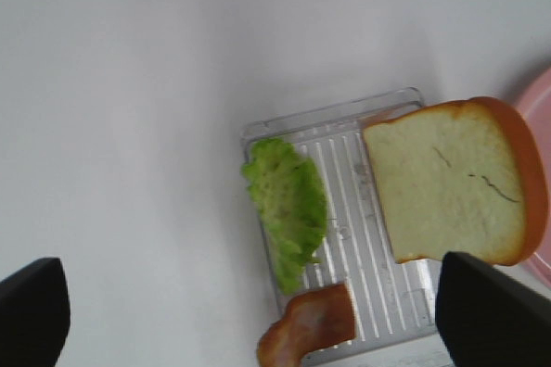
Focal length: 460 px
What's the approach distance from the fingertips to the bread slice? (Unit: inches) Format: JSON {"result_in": 6.0}
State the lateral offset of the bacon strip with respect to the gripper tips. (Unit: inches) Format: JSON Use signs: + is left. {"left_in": -2.1}
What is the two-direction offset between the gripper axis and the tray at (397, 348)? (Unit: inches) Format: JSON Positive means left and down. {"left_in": -4.6, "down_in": 7.4}
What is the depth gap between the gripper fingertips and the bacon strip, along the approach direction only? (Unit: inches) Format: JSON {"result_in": 7.3}
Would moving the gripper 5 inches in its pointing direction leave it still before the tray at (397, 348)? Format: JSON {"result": true}
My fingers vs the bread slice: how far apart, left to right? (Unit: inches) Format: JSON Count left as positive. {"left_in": -4.9}
